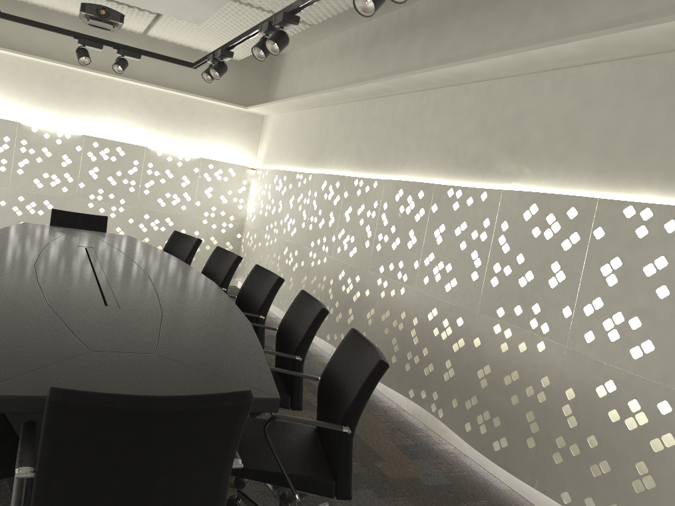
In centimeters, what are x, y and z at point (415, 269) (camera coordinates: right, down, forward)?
(48, 10, 364)

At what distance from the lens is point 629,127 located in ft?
8.16

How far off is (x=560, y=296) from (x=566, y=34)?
4.20 ft

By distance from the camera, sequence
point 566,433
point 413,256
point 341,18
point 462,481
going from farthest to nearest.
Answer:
point 341,18 > point 413,256 > point 462,481 > point 566,433

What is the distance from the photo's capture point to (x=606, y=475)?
2.32 metres

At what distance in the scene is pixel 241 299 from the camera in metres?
3.40

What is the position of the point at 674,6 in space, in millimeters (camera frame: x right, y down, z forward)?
(1349, -988, 2369)

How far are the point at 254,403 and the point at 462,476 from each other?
5.56 ft

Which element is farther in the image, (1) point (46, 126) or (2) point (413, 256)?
(1) point (46, 126)

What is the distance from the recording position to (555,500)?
8.28 feet

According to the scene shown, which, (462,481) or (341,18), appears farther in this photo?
(341,18)

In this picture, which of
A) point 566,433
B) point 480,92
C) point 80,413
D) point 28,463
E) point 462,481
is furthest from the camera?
point 480,92

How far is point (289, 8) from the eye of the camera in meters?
2.87

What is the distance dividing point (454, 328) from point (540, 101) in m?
1.26

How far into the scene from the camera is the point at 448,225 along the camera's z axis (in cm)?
340

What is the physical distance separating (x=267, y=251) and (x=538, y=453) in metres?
3.88

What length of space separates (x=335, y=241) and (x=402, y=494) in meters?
2.40

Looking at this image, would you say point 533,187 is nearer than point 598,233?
No

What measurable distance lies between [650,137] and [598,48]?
0.43 metres

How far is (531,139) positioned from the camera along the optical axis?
9.79 feet

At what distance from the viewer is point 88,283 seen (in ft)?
8.49

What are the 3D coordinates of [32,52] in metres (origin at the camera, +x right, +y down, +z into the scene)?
(-2.97, -1.95, 5.74)

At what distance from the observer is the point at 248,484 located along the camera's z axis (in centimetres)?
241
